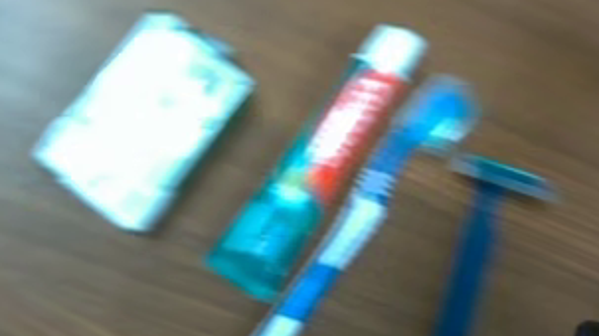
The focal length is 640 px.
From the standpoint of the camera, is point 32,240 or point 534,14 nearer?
point 32,240

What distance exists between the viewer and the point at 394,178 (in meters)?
0.33

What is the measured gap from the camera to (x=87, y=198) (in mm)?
303

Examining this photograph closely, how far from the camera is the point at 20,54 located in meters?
0.30

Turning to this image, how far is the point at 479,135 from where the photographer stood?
0.33m

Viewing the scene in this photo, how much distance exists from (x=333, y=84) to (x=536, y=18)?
0.11 m

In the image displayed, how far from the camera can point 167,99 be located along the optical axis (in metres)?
0.28

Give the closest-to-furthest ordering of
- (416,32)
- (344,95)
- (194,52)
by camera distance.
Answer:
(194,52) → (344,95) → (416,32)

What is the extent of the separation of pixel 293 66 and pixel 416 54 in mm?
63

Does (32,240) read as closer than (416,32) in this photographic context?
Yes

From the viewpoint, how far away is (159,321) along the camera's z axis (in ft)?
1.01

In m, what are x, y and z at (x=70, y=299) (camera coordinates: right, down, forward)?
(-0.109, 0.062, 0.302)

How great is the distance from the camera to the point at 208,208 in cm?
31.2

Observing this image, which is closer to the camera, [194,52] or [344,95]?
[194,52]

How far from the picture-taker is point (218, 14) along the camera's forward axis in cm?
31.3

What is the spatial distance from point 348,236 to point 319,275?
0.92 inches

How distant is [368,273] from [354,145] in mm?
66

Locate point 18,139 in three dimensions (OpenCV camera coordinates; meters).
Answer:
(-0.134, -0.014, 0.299)

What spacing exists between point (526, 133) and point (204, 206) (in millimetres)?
168

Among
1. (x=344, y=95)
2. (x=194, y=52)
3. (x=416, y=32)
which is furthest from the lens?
(x=416, y=32)

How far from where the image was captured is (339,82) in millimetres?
322

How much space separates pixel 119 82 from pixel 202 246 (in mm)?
88

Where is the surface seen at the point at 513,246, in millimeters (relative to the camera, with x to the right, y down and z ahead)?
(107, 39, 334)
